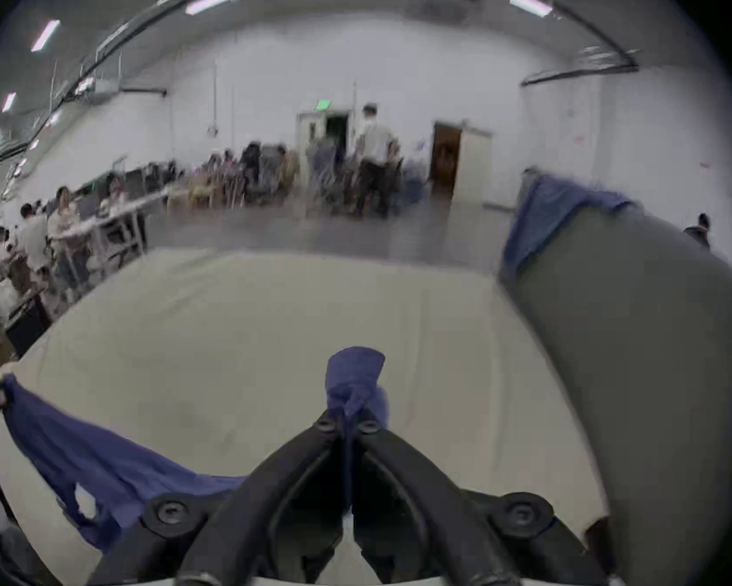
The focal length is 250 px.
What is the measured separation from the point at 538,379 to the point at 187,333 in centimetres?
102.6

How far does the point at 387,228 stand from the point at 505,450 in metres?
3.367

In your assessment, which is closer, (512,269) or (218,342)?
(218,342)

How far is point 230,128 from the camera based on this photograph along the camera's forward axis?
17.958 ft

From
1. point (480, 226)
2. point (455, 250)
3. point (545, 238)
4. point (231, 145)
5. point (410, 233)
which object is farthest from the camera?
point (231, 145)

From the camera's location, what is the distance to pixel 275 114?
5350 millimetres

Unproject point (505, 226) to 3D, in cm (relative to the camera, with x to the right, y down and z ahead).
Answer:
(295.5, -142.2, 468.6)

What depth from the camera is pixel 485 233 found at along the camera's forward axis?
13.077 feet

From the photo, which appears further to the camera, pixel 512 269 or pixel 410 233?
pixel 410 233

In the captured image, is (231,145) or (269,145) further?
(231,145)

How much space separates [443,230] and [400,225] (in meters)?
0.700

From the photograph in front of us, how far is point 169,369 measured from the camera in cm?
49.1

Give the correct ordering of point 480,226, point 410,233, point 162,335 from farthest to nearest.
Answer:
1. point 480,226
2. point 410,233
3. point 162,335

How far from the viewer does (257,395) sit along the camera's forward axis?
1.591 ft

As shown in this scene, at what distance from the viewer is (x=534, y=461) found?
369mm

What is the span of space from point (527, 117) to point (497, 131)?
1.135 meters

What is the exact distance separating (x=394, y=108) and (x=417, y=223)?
3.782m

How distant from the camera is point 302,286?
895mm

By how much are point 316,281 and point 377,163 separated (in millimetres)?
2888

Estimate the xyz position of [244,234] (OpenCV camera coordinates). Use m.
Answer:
(-1.601, -0.801, 3.016)

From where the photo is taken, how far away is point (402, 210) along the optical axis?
4572mm

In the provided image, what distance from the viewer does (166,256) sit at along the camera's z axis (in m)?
1.065

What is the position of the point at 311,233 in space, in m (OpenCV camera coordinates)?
(-0.702, -0.780, 3.131)
